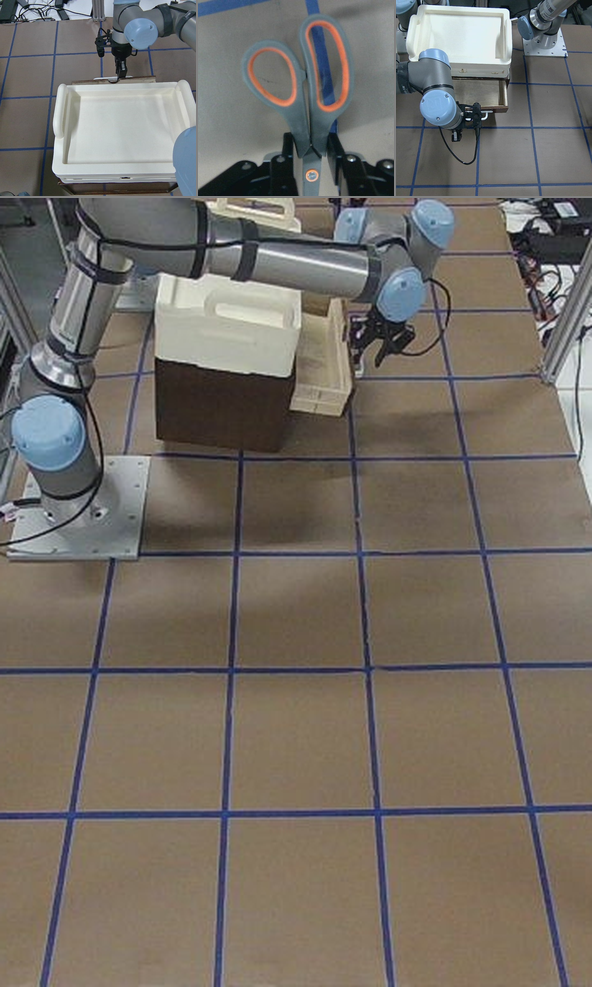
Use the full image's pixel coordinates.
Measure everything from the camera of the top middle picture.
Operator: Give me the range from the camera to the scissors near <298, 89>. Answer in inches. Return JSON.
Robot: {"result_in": 5.5}
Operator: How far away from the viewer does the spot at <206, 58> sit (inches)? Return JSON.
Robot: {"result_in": 5.4}
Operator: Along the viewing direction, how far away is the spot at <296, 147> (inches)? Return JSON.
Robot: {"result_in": 5.9}
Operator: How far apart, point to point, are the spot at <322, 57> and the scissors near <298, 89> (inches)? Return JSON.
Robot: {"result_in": 1.3}
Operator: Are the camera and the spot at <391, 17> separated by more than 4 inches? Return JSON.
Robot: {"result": true}
